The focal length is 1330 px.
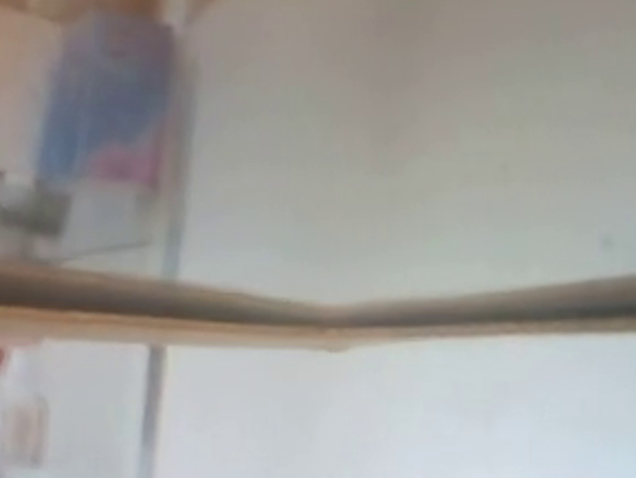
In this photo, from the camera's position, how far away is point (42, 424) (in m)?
1.10

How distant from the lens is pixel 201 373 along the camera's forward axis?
76.9 centimetres

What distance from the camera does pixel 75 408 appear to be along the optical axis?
39.76 inches

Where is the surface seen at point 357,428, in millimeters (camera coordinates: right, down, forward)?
(17, 82, 574)

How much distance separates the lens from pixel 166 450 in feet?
2.65

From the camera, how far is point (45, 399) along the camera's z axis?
1102 millimetres

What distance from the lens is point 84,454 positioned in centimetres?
97.4

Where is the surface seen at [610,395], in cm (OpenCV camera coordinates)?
(9.3, 5.0, 41.6)

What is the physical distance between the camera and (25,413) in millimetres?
1154

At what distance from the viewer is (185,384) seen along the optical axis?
0.79 metres

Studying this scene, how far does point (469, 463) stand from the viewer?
19.16 inches

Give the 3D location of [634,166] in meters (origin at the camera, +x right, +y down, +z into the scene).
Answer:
(0.101, -0.023, 0.419)

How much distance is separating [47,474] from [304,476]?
1.636 ft
